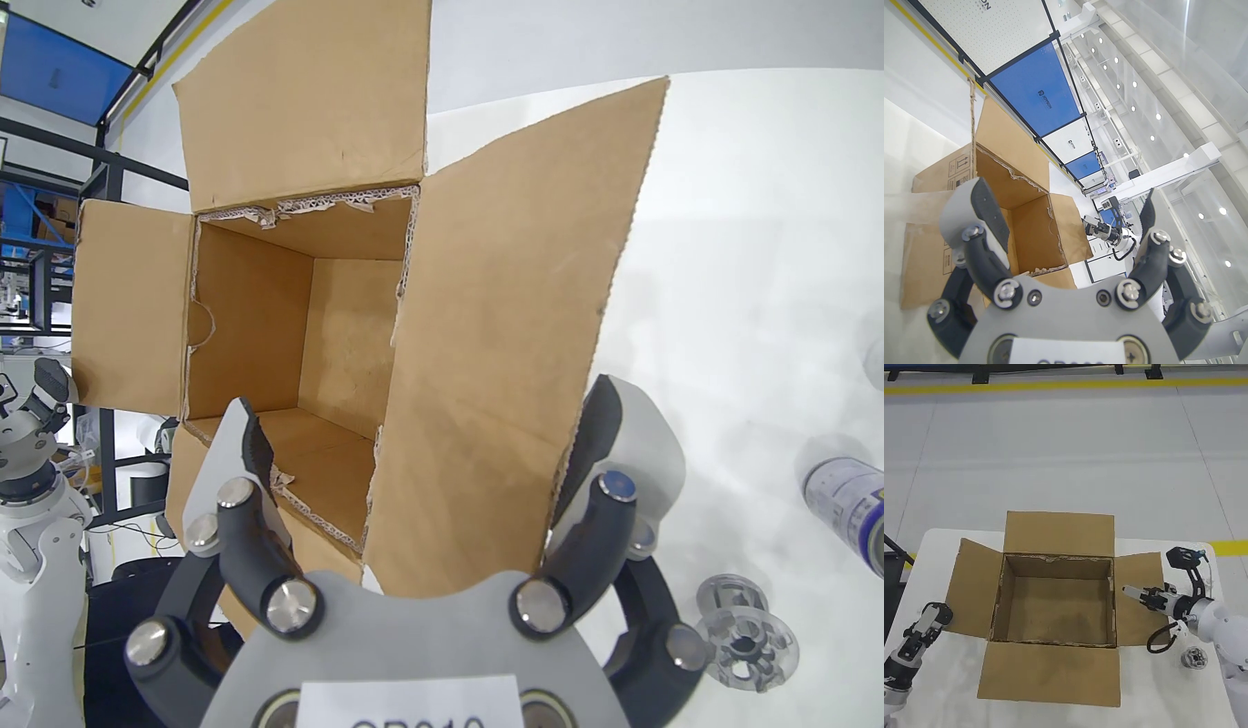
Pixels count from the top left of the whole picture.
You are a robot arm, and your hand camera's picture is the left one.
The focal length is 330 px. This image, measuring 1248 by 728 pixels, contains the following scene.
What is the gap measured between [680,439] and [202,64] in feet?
1.65

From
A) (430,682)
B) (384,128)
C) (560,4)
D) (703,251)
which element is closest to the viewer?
(430,682)

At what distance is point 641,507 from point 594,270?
6.3cm

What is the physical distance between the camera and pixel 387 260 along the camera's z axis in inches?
15.01

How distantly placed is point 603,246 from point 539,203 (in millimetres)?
27

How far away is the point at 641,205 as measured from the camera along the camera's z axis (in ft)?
0.84

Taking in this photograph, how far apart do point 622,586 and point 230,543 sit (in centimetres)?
9.1

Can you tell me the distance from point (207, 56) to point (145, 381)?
32.7 cm

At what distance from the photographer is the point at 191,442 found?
33.7 centimetres

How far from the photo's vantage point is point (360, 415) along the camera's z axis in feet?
1.36

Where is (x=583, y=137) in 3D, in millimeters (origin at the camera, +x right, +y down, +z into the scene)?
(45, -67, 95)

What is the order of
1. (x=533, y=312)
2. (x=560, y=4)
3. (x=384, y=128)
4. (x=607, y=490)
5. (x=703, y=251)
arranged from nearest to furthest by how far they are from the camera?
(x=607, y=490) < (x=533, y=312) < (x=384, y=128) < (x=703, y=251) < (x=560, y=4)

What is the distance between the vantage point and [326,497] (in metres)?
0.28

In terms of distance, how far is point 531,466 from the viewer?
0.348ft

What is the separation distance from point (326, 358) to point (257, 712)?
0.42 m

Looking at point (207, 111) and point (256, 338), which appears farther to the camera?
point (256, 338)

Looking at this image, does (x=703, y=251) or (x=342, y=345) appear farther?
(x=342, y=345)

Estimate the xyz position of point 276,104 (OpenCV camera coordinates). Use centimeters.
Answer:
(-11.0, -18.0, 22.3)

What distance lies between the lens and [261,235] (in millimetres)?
368

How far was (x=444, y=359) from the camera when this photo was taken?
13.9cm

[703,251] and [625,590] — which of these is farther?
[703,251]

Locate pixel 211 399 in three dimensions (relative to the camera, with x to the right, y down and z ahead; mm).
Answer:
(-257, 45, 382)

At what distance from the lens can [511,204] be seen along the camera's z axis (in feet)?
0.38
